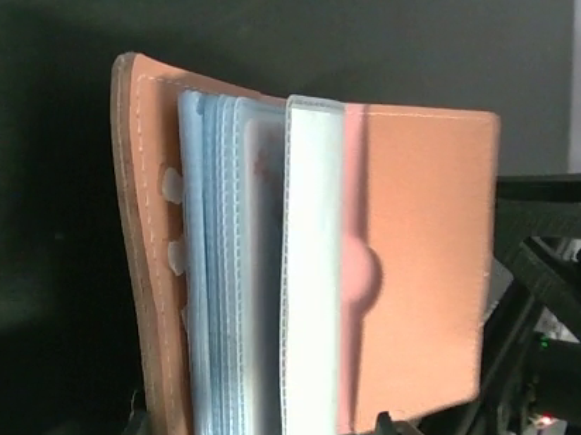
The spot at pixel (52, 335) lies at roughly 9.9 cm from the camera.
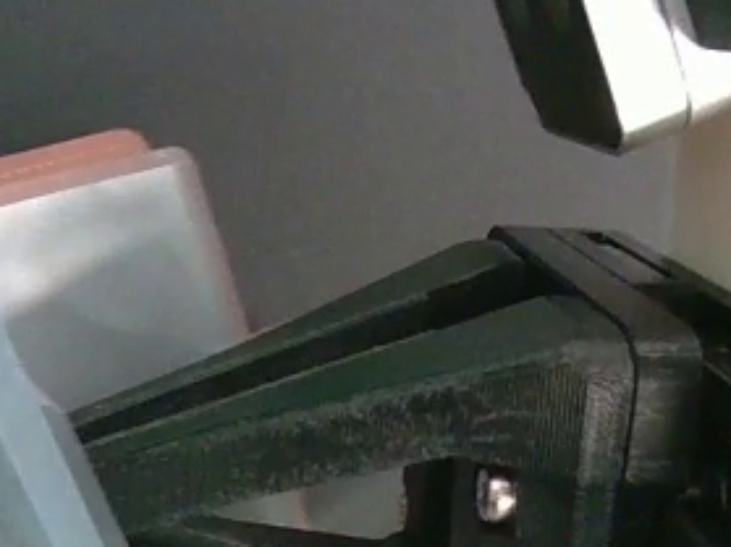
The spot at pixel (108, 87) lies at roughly 18.8 cm from the camera.
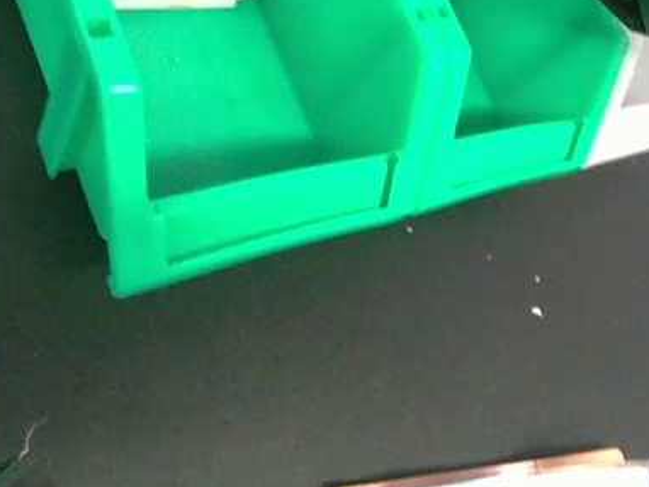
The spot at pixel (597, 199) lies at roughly 37.9 cm from the camera.
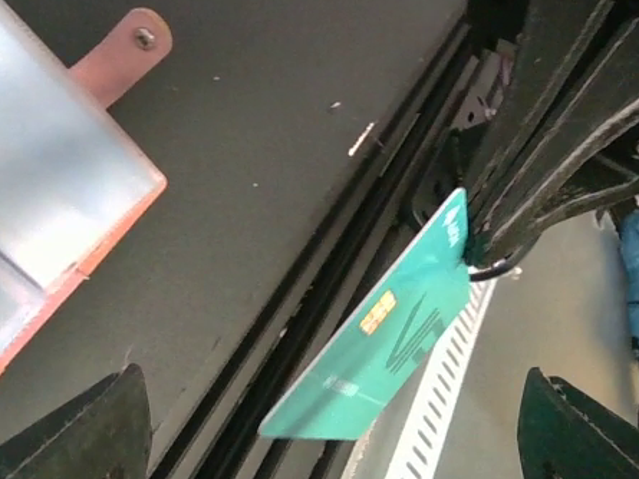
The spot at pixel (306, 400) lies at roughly 10.6 cm from the camera.
